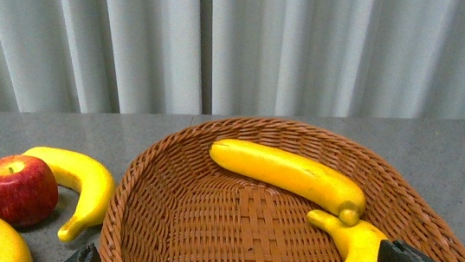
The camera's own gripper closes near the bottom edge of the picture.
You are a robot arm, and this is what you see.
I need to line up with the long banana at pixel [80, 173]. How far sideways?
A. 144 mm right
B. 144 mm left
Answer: B. 144 mm left
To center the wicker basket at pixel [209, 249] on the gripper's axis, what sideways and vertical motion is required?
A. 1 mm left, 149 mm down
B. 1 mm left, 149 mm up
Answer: A. 1 mm left, 149 mm down
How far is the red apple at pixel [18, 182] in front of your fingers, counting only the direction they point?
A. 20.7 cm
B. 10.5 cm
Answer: A. 20.7 cm
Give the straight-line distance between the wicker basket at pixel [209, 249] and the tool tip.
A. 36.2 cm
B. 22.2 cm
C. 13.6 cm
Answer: B. 22.2 cm
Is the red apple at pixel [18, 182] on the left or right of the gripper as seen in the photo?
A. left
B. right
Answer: A. left
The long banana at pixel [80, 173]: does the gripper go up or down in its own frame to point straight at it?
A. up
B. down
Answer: B. down
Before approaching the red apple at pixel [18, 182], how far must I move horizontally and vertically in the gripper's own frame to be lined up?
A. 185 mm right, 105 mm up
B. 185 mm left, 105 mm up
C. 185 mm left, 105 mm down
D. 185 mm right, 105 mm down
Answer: C. 185 mm left, 105 mm down
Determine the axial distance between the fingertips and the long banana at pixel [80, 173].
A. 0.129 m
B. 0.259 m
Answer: B. 0.259 m
